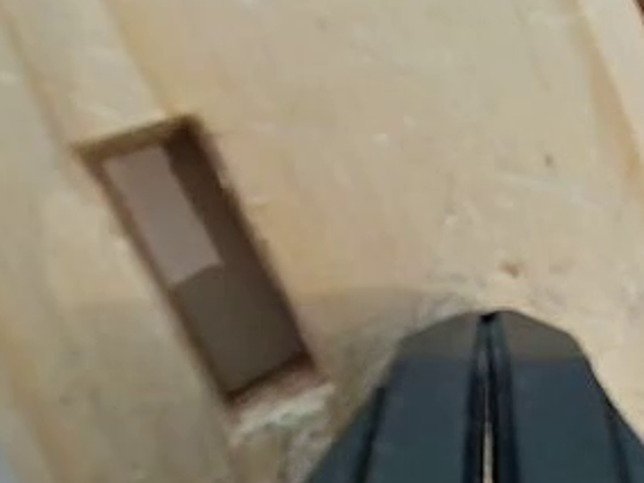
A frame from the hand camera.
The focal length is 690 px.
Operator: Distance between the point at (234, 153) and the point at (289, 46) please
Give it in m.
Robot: 0.017 m
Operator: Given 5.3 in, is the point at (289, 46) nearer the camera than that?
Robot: yes
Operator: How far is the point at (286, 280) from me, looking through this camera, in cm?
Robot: 9.4 cm
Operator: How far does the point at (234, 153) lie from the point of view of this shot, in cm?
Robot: 9.6 cm
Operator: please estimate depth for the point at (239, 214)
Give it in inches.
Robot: 3.8 in
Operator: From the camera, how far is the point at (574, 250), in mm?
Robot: 108 mm
